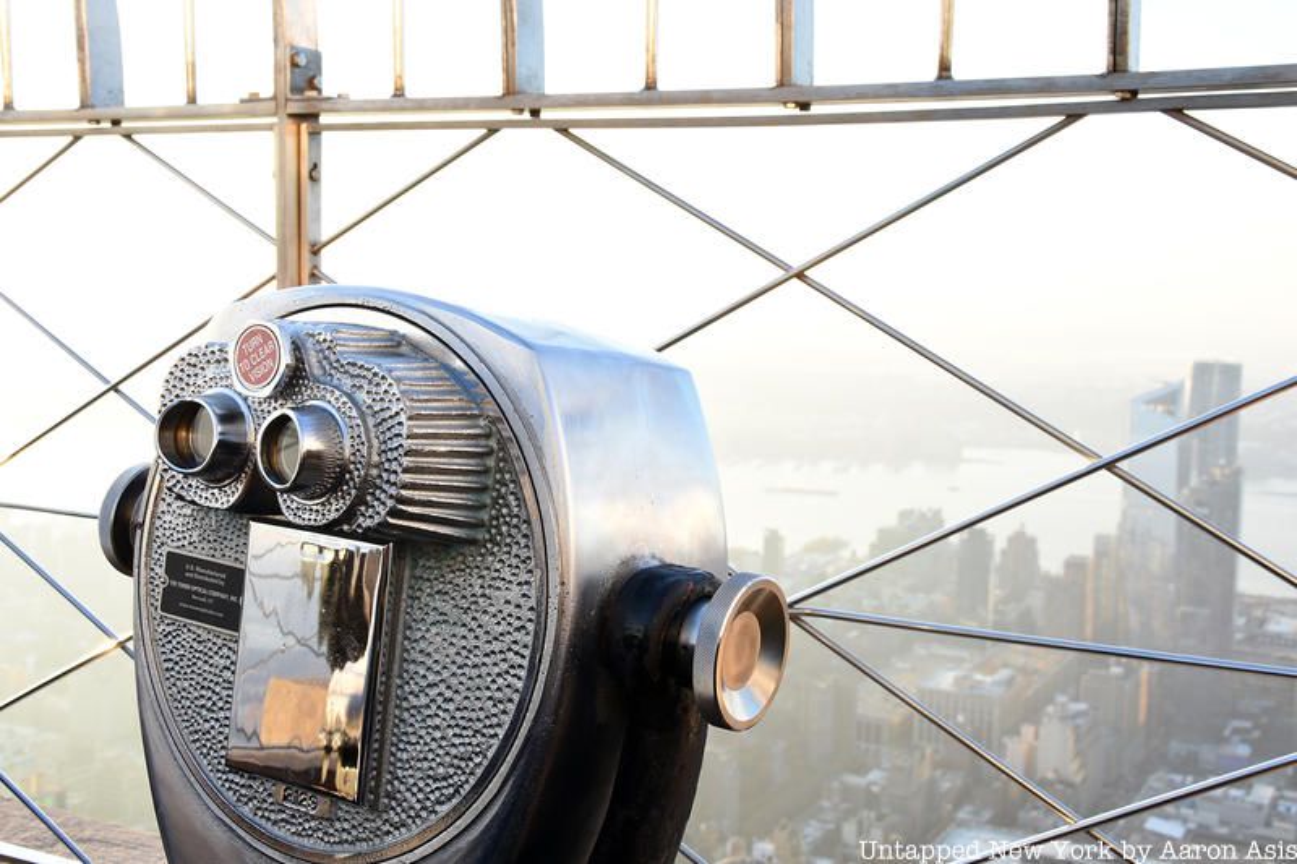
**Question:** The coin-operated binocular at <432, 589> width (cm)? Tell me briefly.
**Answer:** roughly 59 centimetres

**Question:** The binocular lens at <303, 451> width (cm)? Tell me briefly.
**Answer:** roughly 7 centimetres

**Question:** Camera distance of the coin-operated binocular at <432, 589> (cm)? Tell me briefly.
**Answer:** That's 182 centimetres.

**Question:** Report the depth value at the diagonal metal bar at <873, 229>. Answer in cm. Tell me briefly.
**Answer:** Depth: 231 centimetres.

